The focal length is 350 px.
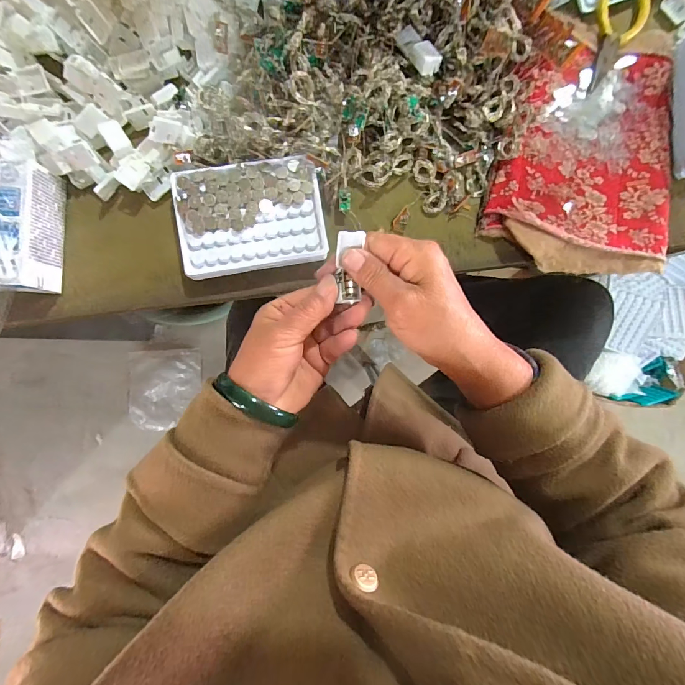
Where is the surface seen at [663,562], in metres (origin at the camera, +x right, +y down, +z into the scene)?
(0.192, 0.131, 0.207)

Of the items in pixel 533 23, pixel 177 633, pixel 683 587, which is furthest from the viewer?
pixel 533 23

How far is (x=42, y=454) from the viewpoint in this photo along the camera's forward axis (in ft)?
3.157

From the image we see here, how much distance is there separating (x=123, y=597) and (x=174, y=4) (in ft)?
1.510

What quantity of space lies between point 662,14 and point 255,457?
1.882 ft

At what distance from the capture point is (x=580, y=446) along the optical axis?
9.28 inches

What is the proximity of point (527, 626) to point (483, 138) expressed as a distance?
0.376 meters

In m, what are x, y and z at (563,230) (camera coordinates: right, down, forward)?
(0.207, -0.104, 0.324)

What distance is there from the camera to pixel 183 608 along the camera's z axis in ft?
0.571

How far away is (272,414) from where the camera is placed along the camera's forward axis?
25.6cm

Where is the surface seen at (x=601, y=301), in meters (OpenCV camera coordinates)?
(0.308, -0.048, 0.412)

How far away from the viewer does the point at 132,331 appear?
814 mm

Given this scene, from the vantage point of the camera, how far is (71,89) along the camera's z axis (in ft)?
1.026

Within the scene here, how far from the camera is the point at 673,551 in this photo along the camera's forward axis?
21.1 centimetres

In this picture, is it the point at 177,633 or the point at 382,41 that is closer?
the point at 177,633

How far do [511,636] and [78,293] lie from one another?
408mm

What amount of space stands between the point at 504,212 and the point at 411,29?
0.183 m

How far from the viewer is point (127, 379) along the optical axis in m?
0.993

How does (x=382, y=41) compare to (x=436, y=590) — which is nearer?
(x=436, y=590)

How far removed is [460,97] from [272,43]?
175 mm

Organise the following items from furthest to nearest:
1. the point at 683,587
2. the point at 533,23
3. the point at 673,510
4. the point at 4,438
1. the point at 4,438
2. the point at 533,23
3. the point at 673,510
4. the point at 683,587

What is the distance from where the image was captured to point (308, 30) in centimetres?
29.5

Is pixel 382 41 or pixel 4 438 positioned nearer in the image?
pixel 382 41
